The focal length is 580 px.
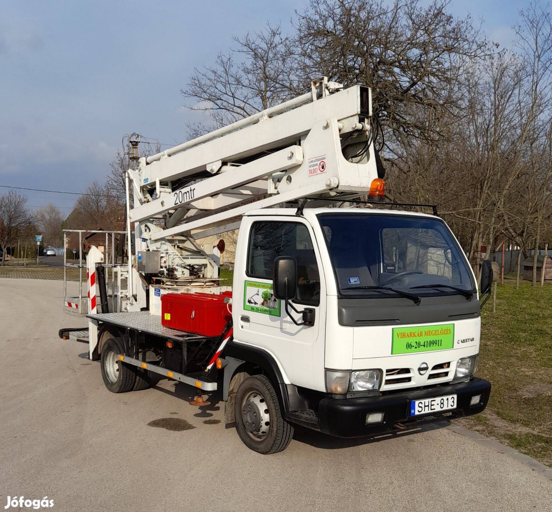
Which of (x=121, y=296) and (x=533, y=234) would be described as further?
(x=533, y=234)

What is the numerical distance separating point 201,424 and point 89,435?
3.80ft

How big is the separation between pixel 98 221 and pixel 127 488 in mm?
34855

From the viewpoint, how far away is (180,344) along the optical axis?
6188 mm

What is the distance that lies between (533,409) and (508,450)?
1.60 m

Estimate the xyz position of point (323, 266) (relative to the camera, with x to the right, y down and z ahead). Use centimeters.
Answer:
(38, 8, 467)

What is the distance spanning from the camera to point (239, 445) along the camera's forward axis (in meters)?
5.53

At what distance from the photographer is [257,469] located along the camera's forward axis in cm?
494

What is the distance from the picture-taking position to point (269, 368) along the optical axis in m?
5.07

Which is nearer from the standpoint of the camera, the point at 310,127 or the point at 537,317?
the point at 310,127

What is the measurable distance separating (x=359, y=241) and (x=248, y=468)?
2.16 m

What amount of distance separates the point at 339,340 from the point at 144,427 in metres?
2.75

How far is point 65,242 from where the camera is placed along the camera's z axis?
9.05 m

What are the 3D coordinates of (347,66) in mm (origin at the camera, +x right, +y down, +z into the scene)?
(1713, -4548, 13945)

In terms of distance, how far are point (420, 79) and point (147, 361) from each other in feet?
33.0

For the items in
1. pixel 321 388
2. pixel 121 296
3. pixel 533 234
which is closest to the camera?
pixel 321 388

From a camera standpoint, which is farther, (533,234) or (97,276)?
(533,234)

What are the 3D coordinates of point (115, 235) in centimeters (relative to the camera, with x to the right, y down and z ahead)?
(-291, -37, 1052)

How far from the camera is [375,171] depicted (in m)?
5.84

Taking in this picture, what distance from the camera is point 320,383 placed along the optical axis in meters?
4.61

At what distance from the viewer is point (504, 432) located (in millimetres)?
6082

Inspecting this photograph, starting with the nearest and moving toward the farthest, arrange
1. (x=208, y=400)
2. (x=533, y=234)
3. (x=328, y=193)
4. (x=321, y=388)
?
1. (x=321, y=388)
2. (x=328, y=193)
3. (x=208, y=400)
4. (x=533, y=234)

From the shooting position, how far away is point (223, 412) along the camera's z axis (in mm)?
6711
